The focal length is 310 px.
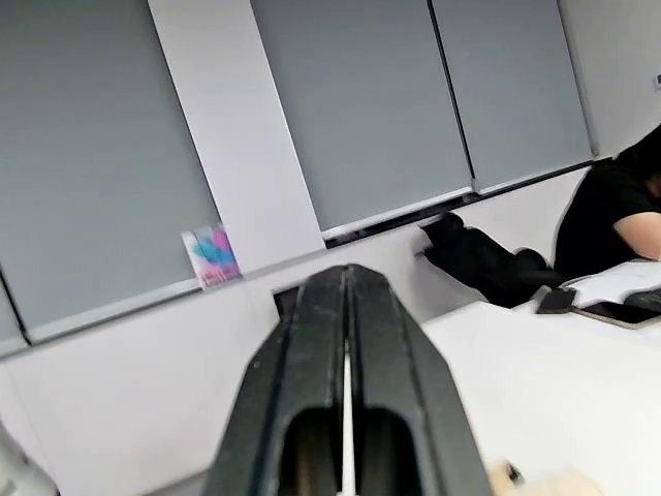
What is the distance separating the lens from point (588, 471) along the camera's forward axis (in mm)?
306

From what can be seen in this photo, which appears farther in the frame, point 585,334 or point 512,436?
point 585,334

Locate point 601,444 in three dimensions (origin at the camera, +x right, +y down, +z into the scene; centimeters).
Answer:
(28.5, 19.5, 33.0)

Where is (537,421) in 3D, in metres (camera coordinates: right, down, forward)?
(0.255, 0.200, 0.396)

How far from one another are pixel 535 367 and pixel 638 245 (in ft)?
1.954

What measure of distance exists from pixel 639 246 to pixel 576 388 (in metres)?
0.629

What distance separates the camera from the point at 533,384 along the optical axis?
1.517 ft

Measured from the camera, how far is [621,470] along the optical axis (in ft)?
0.966

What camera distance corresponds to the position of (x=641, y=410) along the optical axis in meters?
0.352

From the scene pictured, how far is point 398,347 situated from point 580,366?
1.809 feet

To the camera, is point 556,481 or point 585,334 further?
point 585,334

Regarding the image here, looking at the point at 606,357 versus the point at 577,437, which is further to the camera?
the point at 606,357

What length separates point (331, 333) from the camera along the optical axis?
0.065m

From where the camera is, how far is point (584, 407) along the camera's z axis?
1.274 ft

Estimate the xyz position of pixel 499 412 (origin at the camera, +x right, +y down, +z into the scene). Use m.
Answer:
(0.226, 0.206, 0.432)

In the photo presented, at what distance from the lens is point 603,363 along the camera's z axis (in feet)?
1.485

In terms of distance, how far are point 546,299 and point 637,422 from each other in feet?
1.361

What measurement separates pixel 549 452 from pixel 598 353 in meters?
0.222

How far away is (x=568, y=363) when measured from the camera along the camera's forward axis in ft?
1.580

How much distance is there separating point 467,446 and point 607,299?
0.765 metres

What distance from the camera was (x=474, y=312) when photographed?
0.783m
